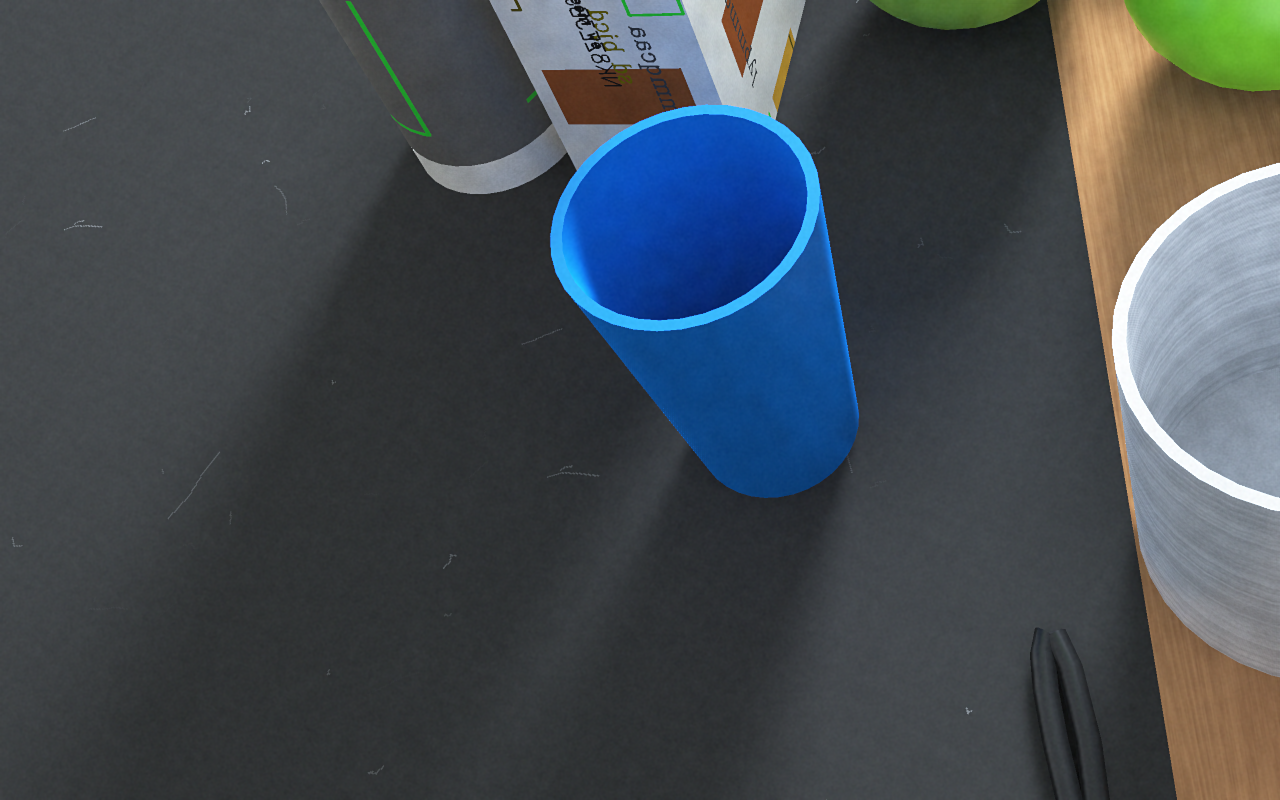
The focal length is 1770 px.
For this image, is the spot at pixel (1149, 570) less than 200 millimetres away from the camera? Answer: No
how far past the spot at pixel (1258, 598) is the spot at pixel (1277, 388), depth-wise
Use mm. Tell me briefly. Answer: Estimated 66 millimetres.
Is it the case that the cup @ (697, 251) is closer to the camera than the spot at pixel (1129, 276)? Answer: No
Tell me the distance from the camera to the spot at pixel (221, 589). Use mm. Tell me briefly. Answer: Around 535 millimetres.
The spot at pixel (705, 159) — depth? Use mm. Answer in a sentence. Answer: It's roughly 453 millimetres from the lens.
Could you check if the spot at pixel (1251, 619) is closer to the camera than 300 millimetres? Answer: No
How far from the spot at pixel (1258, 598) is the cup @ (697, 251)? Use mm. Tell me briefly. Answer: Estimated: 170 millimetres.
